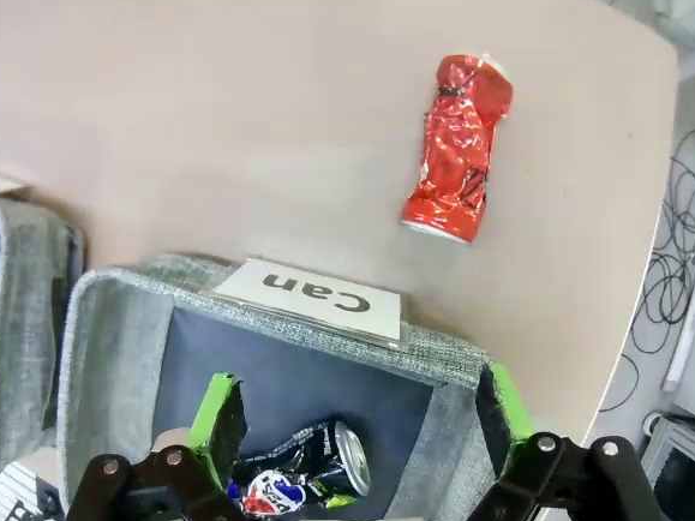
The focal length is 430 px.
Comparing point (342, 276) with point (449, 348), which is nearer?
point (449, 348)

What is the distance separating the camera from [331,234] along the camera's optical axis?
308mm

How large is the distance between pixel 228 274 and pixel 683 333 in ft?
4.70

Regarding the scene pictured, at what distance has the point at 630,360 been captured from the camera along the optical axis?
1126 mm

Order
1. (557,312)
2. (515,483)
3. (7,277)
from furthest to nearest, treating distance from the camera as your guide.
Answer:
(557,312) → (7,277) → (515,483)

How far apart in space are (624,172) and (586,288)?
0.10 meters

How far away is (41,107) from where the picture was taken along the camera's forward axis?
0.32m

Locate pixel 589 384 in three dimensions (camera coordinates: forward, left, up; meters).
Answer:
(0.304, -0.196, -0.100)

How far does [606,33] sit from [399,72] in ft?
0.62

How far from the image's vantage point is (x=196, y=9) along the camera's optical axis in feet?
0.99

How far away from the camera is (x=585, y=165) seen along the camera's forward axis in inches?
11.58

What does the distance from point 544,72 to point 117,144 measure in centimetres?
34.4

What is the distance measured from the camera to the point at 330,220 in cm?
30.8

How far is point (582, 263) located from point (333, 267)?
190 mm

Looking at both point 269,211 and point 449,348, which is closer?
point 449,348

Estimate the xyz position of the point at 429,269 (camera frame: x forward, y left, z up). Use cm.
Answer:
(30.6, -5.8, -0.6)

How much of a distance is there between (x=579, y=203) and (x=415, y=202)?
13.7 centimetres

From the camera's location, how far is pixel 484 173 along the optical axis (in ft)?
0.86

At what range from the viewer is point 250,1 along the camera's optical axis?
0.30 meters

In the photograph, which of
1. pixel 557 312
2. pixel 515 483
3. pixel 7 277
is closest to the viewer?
pixel 515 483

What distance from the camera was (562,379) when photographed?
1.000 ft

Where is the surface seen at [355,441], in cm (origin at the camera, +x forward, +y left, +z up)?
(27.9, -0.6, -12.3)

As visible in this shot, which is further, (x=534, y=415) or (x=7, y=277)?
(x=534, y=415)
